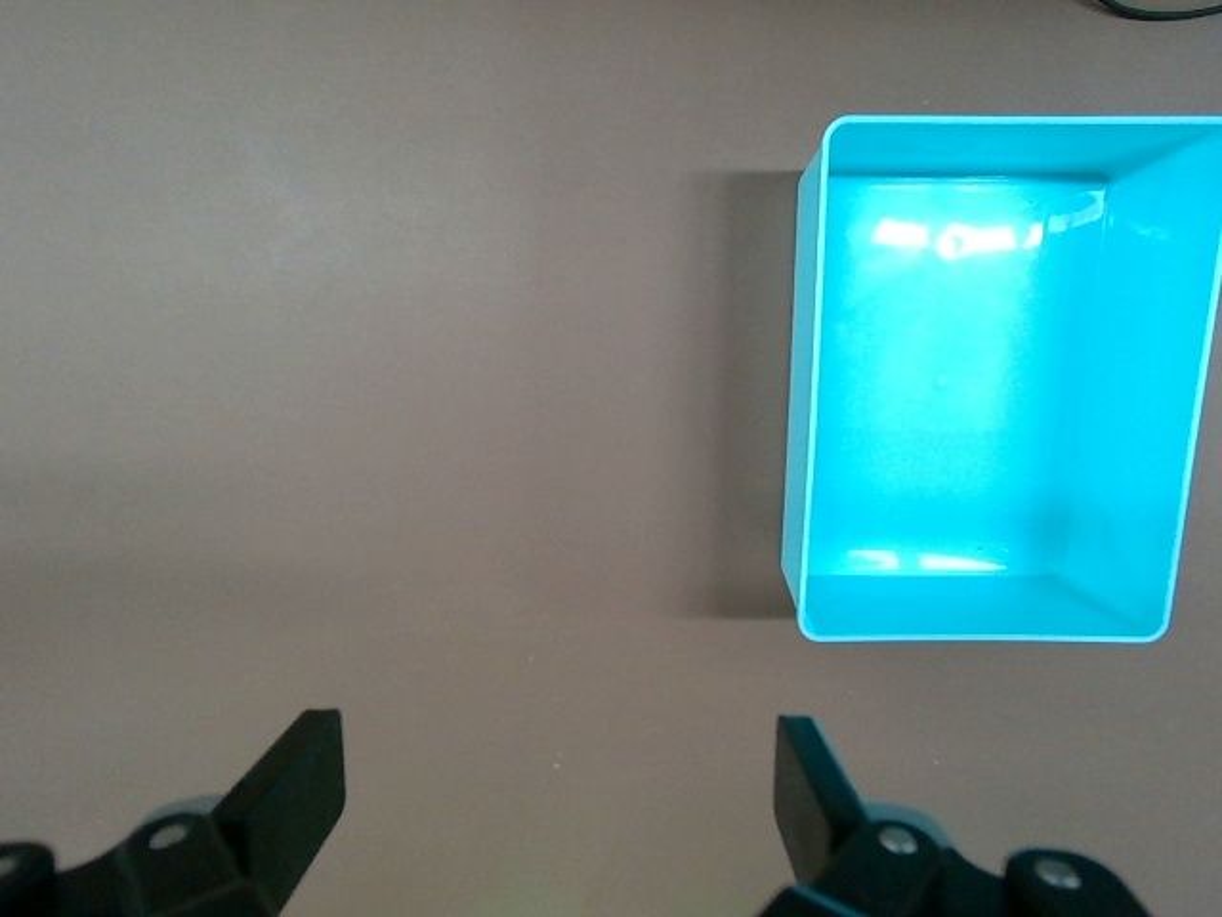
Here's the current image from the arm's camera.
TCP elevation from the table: 40.0 centimeters.
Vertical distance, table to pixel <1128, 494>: 5.7 centimeters.
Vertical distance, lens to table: 55.0 centimeters.
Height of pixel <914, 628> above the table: 9.2 centimeters.
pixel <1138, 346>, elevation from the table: 4.7 centimeters.
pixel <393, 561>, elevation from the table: 0.0 centimeters.
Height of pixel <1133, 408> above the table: 4.9 centimeters.
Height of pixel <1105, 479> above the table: 3.2 centimeters.
